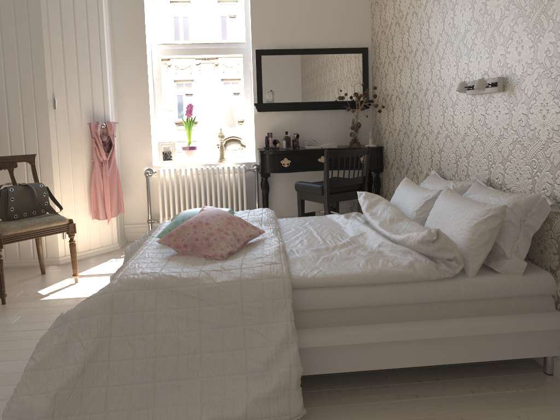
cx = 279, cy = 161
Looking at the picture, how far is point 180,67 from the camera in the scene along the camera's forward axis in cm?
466

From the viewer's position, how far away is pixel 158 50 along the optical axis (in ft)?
15.1

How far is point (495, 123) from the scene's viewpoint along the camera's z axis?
7.92 feet

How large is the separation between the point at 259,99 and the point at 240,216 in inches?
74.7

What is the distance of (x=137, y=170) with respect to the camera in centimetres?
445

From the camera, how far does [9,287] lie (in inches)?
131

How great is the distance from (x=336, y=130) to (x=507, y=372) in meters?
2.84

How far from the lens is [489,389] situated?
75.8 inches

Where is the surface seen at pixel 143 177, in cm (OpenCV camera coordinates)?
(-127, 15, 447)

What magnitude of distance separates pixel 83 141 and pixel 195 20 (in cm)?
160

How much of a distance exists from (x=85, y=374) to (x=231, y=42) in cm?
359

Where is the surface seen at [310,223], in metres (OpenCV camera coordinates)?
(0.18, 0.37, 2.82)

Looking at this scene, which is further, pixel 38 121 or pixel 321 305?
pixel 38 121

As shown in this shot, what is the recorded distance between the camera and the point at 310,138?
4478 mm

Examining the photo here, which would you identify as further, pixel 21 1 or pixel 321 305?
pixel 21 1

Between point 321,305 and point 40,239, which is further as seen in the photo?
point 40,239

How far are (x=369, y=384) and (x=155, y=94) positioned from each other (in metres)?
3.48

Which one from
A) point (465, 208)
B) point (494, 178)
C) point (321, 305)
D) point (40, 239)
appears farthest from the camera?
point (40, 239)

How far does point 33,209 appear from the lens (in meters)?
3.27

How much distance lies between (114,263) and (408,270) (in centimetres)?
263

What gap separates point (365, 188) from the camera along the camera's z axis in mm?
3810

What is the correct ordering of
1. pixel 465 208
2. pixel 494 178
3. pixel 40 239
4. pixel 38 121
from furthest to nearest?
pixel 38 121 > pixel 40 239 > pixel 494 178 > pixel 465 208

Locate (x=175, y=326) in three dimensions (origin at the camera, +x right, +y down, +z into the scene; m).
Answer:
(-0.38, 0.61, 1.78)
